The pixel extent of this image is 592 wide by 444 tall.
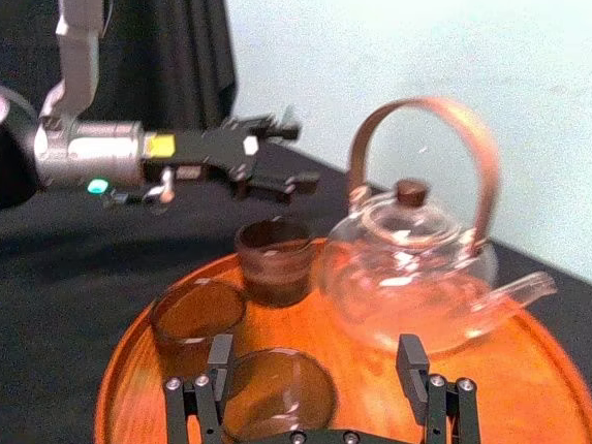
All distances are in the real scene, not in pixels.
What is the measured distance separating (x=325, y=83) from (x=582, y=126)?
432mm

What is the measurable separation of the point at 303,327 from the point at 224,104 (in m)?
0.826

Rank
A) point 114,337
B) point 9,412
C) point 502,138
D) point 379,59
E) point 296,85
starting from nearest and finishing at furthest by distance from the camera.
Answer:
1. point 9,412
2. point 114,337
3. point 502,138
4. point 379,59
5. point 296,85

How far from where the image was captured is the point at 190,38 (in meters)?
0.944

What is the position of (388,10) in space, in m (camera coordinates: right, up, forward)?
(0.130, 0.296, 0.566)

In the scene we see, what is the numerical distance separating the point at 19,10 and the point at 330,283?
2.945 feet

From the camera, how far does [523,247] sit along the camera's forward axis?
47.9 cm

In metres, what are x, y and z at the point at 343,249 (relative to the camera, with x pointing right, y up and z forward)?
(0.039, -0.022, 0.333)

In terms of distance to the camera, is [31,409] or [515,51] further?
[515,51]

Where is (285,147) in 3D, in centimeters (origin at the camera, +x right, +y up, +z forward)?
(-2.2, 15.7, 85.8)

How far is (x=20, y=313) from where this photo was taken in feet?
1.247

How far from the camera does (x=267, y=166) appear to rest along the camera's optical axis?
746 mm

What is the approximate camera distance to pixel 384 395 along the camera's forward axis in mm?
284

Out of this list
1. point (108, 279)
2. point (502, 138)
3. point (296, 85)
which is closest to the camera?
point (108, 279)

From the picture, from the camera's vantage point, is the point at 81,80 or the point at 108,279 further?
the point at 108,279

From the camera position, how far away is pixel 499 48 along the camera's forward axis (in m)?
0.447

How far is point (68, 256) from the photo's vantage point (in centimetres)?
47.2

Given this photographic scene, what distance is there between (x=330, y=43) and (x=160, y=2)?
0.468 m

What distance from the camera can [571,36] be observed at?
1.262 ft

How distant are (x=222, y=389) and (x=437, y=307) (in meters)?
0.192

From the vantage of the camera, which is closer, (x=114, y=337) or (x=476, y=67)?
(x=114, y=337)

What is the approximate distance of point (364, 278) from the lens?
1.016 feet

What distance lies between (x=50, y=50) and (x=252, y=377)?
916mm
